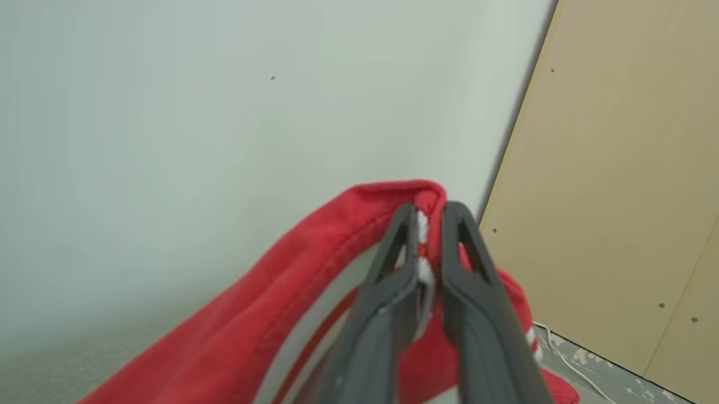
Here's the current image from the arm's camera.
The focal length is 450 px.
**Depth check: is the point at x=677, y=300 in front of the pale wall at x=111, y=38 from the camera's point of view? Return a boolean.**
false

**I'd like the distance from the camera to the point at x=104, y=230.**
0.497 m

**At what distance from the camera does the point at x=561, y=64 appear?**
0.842 m

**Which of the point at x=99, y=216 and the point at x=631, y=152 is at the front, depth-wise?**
the point at x=99, y=216

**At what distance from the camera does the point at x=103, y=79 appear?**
0.428 m

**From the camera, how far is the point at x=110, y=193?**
0.485 m

